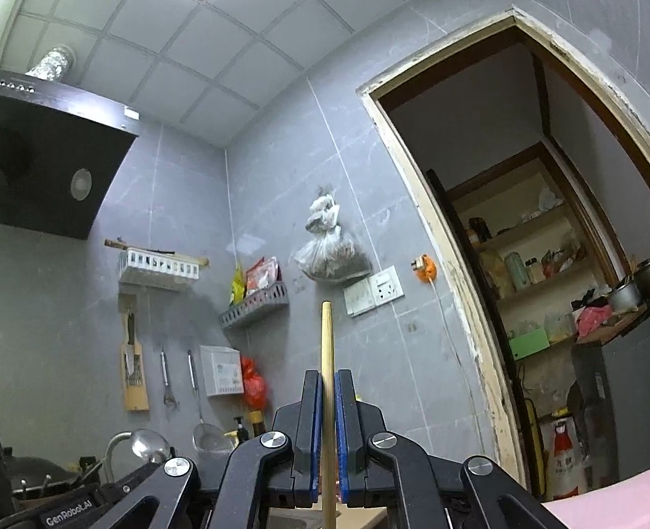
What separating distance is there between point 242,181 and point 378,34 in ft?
2.982

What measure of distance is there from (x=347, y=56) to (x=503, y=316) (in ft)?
5.607

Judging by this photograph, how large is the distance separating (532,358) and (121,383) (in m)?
2.026

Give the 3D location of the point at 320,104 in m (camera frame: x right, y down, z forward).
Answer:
(-0.017, -0.657, 1.149)

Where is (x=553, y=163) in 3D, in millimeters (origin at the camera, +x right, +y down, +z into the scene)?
(1496, -717, 1564)

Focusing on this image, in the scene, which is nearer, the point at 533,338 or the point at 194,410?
the point at 194,410

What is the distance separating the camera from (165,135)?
1.241m

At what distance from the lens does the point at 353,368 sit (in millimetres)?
823

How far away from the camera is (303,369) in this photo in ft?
3.043

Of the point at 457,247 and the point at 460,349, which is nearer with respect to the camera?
the point at 460,349

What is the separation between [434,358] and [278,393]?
1.801 ft

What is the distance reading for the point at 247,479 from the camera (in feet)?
0.192

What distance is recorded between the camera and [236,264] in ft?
4.083

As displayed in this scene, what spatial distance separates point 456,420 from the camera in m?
0.624

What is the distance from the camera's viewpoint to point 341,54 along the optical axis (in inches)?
45.32

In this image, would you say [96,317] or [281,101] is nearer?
[96,317]

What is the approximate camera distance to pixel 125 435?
471 millimetres
